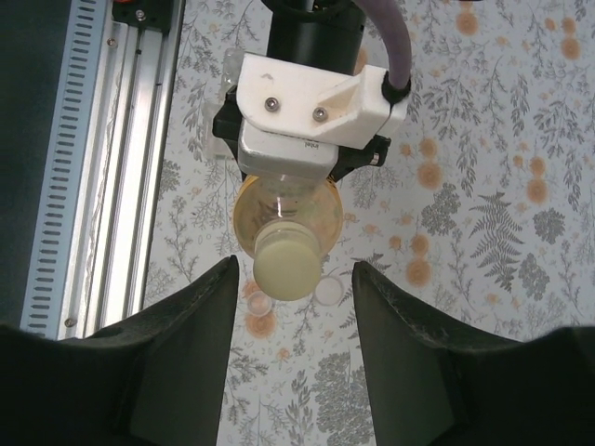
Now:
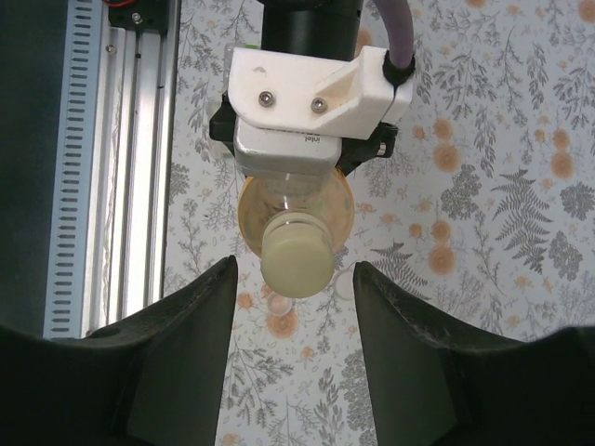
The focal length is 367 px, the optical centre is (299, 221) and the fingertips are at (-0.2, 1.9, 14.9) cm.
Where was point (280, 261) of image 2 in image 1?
[272, 262]
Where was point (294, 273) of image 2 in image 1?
[285, 275]
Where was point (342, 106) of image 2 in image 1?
[342, 117]
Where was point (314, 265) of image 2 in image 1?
[304, 268]
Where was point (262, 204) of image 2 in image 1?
[257, 204]
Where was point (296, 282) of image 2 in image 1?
[286, 283]
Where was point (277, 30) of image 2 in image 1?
[284, 39]
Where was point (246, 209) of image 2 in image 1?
[241, 208]
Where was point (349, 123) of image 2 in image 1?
[346, 133]
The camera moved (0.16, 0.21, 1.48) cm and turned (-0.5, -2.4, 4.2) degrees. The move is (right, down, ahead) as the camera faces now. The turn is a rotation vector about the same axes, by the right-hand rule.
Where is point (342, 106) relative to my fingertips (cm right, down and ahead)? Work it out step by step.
Match in image 1: (342, 117)
Lens distortion: small
Corrected for the turn = (342, 117) rotated by (0.5, 2.4, -4.2) degrees = (350, 110)
Shift in x = 350 - 342 = 8 px, too small to triangulate
Depth ~ 13.8 cm
Right of the camera = (x - centre x) * depth / focal length = (342 - 299) * 13.8 / 367 = 1.6 cm
Down from the camera = (y - centre y) * depth / focal length = (106 - 221) * 13.8 / 367 = -4.3 cm
From the fingertips = (right, down, depth) - fingertips = (1.6, -4.3, 13.8) - (-0.2, 1.9, 14.9) = (1.8, -6.2, -1.1) cm
Between the fingers? no
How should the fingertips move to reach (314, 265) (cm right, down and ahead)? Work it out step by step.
Match in image 1: (304, 268)
Lens distortion: small
Corrected for the turn = (304, 268) rotated by (0.5, 2.4, -4.2) degrees = (323, 264)
Shift in x = 323 - 314 = 9 px, too small to triangulate
Depth ~ 14.6 cm
Right of the camera = (x - centre x) * depth / focal length = (314 - 299) * 14.6 / 367 = 0.6 cm
Down from the camera = (y - centre y) * depth / focal length = (265 - 221) * 14.6 / 367 = 1.8 cm
From the fingertips = (right, down, depth) - fingertips = (0.6, 1.8, 14.6) - (-0.2, 1.9, 14.9) = (0.8, -0.1, -0.3) cm
Between the fingers? yes
